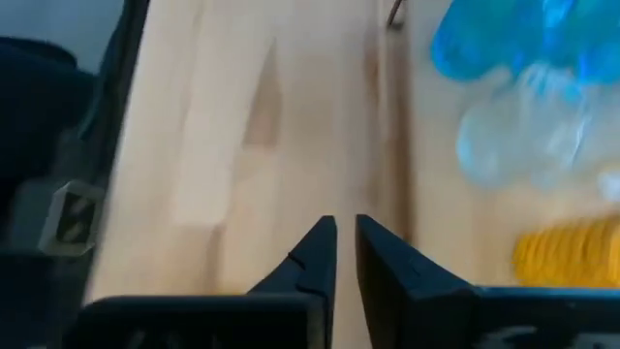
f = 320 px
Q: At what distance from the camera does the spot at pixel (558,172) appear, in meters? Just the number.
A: 0.255
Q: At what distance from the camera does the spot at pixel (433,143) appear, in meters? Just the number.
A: 0.249
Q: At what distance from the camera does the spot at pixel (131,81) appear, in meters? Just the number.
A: 0.279
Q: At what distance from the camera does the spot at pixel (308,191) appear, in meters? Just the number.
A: 0.273
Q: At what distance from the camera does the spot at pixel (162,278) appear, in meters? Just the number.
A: 0.242
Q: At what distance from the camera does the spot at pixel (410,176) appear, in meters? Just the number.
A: 0.244
